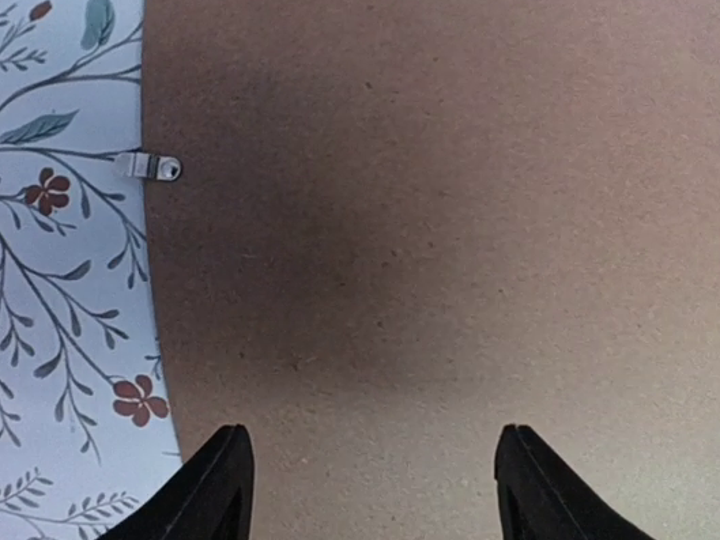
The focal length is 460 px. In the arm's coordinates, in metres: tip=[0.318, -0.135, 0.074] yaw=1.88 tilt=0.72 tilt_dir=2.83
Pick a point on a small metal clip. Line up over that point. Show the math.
Small metal clip: at (131, 163)
Spot straight below the gripper: (292, 386)
Gap right in the picture: about -0.056 m
Gap up in the picture: about 0.075 m
Picture right, in the arm's axes = (cos(yaw), sin(yaw)) = (cos(1.88), sin(1.88)) = (-0.304, 0.953)
Picture up, in the arm's axes = (-sin(yaw), cos(yaw)) = (-0.953, -0.304)
Move = gap right * picture right + gap up * picture up = -0.056 * (-0.304, 0.953) + 0.075 * (-0.953, -0.304) = (-0.054, -0.076) m
New position = tip + move = (0.318, -0.135) + (-0.054, -0.076) = (0.264, -0.211) m
Length of the move = sqrt((-0.054)^2 + (-0.076)^2) = 0.093 m
Lined up before moving (within 0.02 m)? 0.093 >= 0.02, so no
